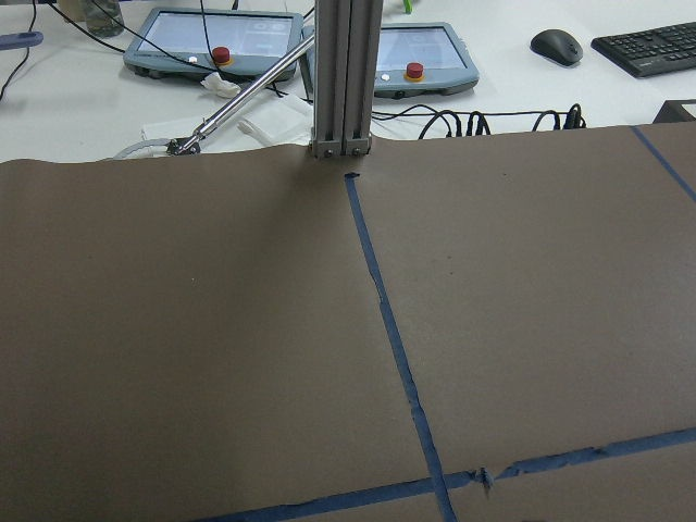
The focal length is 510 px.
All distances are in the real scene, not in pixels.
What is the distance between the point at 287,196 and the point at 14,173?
0.296 meters

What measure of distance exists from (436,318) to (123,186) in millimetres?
358

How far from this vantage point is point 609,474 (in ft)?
1.215

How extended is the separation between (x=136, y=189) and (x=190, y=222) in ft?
0.264

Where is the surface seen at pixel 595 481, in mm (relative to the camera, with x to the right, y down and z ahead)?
(180, 158, 367)

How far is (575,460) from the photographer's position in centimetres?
37.6

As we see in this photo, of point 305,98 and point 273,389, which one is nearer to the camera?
point 273,389

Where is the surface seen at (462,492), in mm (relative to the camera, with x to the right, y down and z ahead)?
(81, 161, 357)

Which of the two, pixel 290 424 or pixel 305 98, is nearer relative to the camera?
pixel 290 424

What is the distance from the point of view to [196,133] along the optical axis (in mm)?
733

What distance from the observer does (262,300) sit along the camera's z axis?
456 mm

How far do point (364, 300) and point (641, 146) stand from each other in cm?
44.3

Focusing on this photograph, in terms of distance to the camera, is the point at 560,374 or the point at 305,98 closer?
the point at 560,374

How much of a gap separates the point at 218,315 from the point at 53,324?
0.448 ft

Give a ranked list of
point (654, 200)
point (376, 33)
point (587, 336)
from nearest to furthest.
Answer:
point (587, 336)
point (376, 33)
point (654, 200)

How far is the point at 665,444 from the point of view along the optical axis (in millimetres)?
388

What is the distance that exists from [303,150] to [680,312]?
42.3cm

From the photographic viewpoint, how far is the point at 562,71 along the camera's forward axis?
96.7 cm

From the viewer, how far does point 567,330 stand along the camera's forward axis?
17.82 inches

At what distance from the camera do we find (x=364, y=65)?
0.510 metres

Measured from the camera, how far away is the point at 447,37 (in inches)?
38.05

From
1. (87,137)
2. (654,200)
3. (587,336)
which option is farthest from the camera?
(87,137)

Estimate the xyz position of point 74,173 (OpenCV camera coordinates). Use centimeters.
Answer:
(-29.9, -9.9, 55.1)
